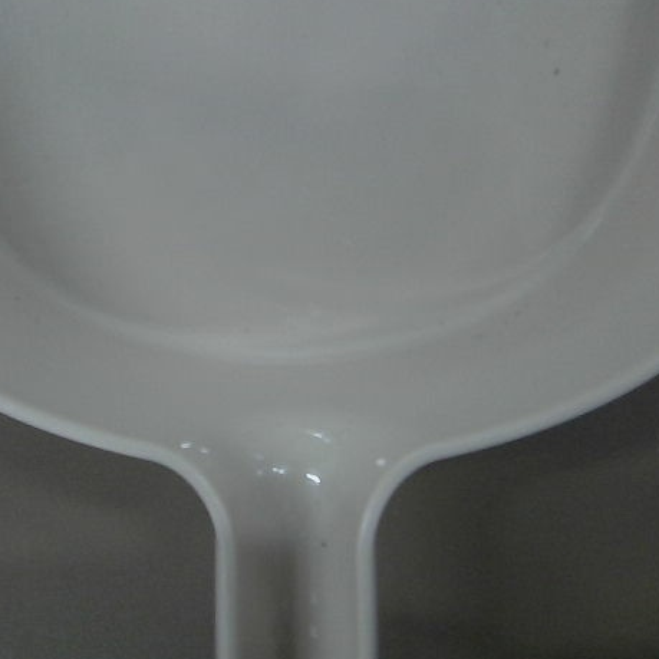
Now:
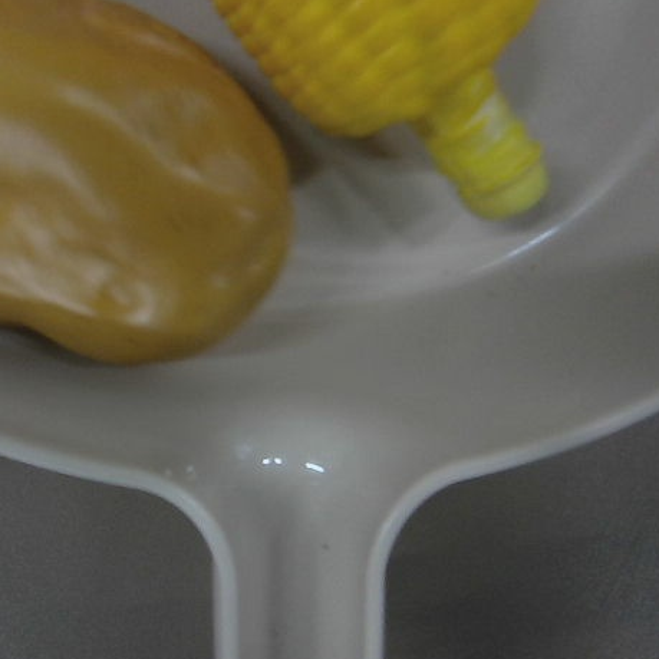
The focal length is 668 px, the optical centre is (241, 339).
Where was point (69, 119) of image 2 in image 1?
out of view
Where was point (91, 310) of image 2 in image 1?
out of view
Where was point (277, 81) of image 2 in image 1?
out of view
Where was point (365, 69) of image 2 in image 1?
out of view
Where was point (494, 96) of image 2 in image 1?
out of view
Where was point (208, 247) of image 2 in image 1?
out of view
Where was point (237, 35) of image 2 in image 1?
out of view
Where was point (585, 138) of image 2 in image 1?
out of view
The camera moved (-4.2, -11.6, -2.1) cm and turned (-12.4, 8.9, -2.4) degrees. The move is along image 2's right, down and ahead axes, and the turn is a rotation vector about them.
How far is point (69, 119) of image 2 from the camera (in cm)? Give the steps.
Match in image 1: out of view, so can't triangulate
Depth: about 11.6 cm
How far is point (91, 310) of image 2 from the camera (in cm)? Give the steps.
Match in image 1: out of view, so can't triangulate
Depth: about 12.6 cm
